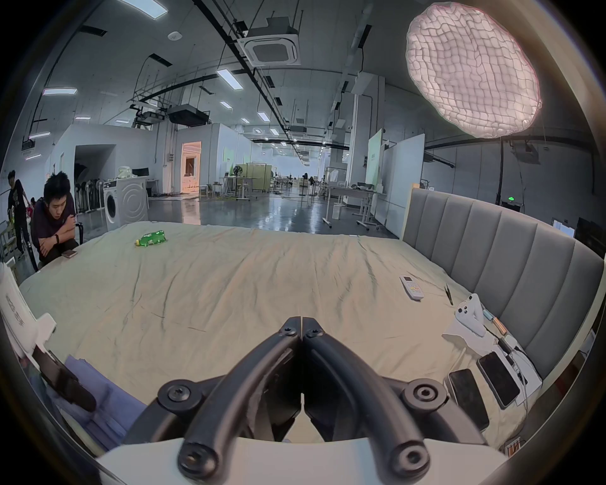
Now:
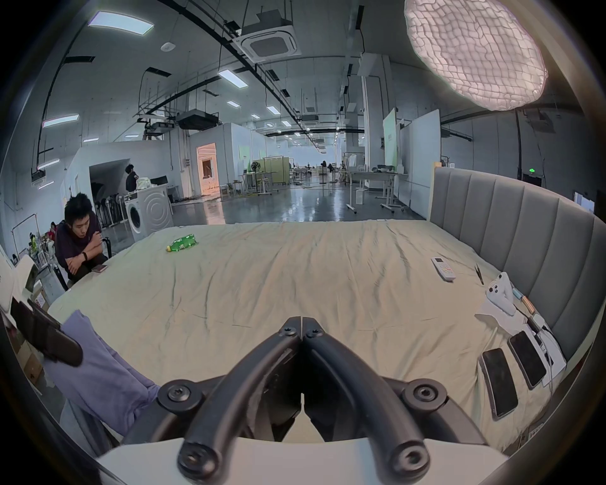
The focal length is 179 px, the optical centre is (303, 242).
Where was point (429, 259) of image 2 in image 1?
[397, 277]
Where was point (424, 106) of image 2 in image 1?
[411, 130]
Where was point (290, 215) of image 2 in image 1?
[266, 223]
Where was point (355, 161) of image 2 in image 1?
[337, 176]
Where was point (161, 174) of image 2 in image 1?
[144, 165]
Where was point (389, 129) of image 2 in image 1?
[373, 149]
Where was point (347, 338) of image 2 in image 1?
hidden
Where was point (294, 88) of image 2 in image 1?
[287, 97]
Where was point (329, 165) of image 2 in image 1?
[310, 178]
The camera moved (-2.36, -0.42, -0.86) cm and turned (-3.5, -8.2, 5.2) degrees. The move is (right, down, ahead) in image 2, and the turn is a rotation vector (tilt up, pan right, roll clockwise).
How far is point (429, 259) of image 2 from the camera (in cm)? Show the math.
Match in image 1: (397, 277)
Lens distortion: too large to triangulate
Depth ~ 56.3 cm
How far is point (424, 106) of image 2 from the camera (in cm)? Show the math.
Match in image 1: (411, 130)
Lens distortion: too large to triangulate
Depth ~ 458.3 cm
